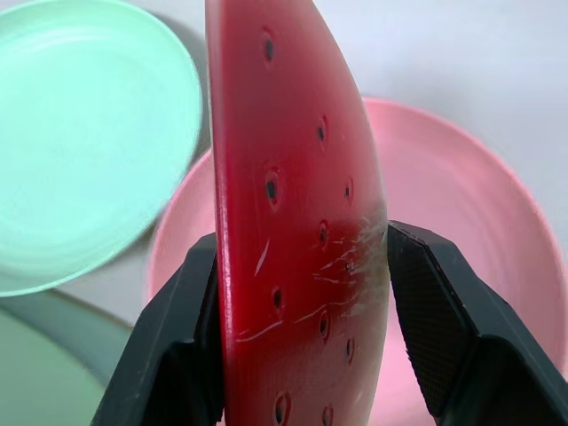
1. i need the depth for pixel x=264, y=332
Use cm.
6.3 cm
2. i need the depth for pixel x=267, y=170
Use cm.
6.6 cm
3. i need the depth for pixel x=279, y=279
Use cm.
6.6 cm
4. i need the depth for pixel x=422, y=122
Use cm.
18.8 cm
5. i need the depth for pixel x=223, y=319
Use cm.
6.0 cm
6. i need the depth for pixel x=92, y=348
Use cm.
18.3 cm
